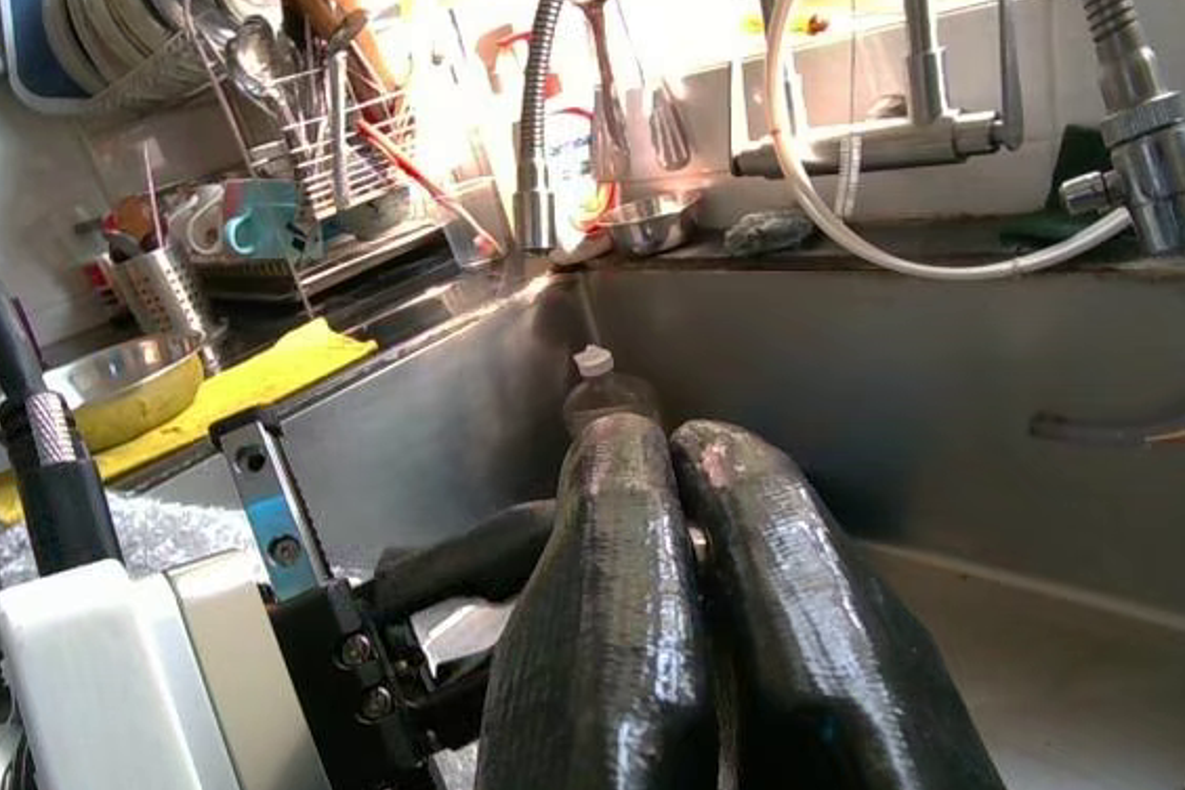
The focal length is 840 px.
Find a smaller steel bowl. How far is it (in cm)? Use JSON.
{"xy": [650, 225], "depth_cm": 64.5}
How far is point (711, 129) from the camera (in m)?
0.630
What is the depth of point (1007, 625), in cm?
50.5
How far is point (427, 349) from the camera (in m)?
0.641
